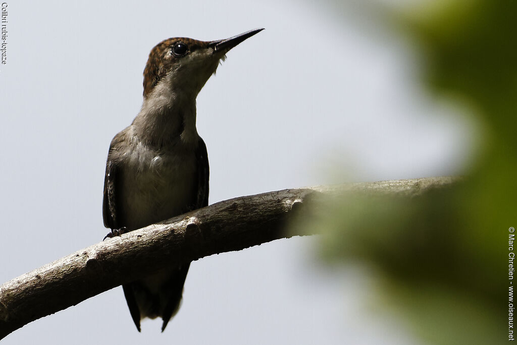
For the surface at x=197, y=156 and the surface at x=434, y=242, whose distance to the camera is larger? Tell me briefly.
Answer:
The surface at x=197, y=156 is the more distant one.
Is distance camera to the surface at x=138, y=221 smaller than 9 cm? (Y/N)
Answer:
N
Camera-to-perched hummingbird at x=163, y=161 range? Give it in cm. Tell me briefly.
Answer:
Approximately 19.1 cm.
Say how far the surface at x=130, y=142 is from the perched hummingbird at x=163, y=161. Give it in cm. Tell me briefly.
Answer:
It comes to 1.1 cm.
